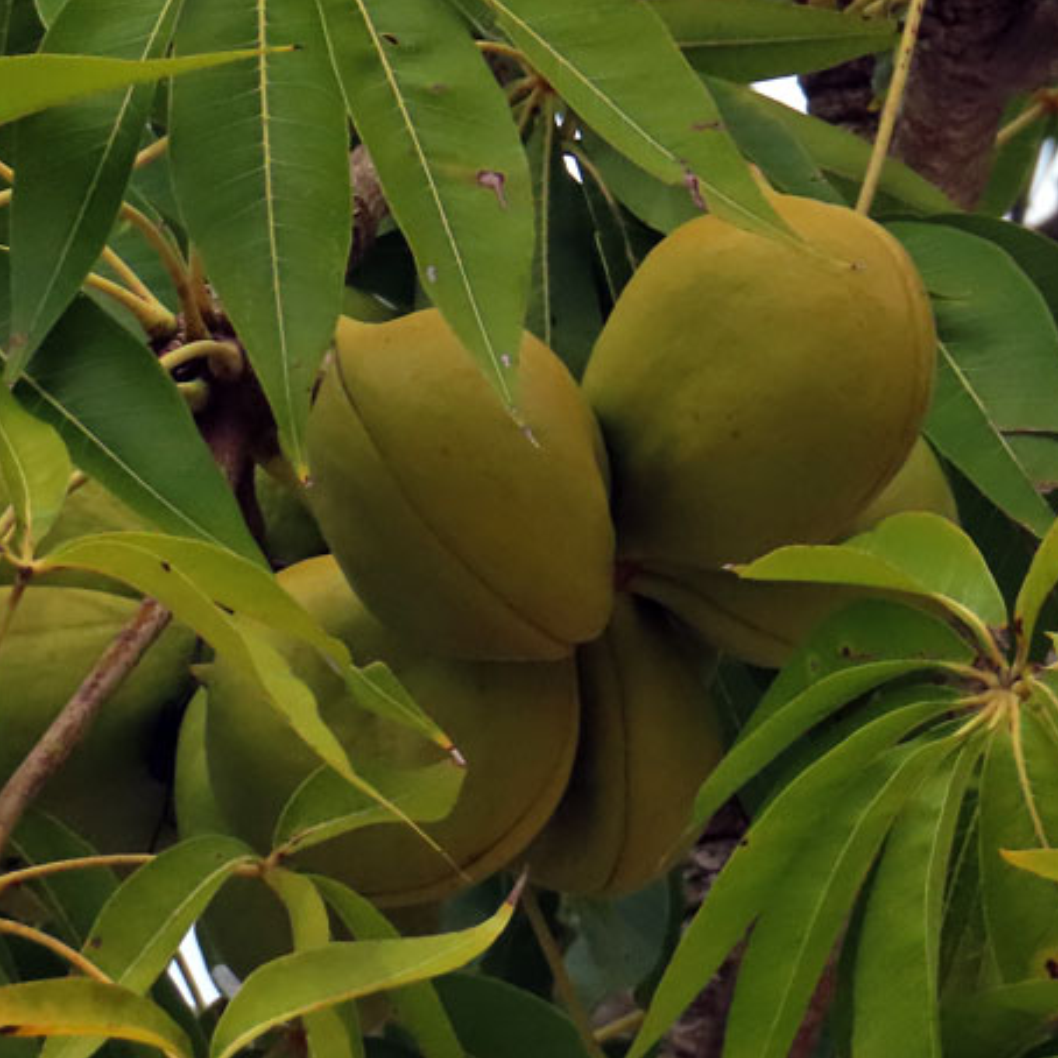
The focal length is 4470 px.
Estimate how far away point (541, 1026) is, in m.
1.160
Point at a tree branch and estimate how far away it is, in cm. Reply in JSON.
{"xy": [50, 751], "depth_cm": 100.1}
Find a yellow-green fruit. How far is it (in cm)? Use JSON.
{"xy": [450, 693], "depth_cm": 108.2}
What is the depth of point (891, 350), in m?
1.048
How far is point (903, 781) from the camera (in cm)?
96.6
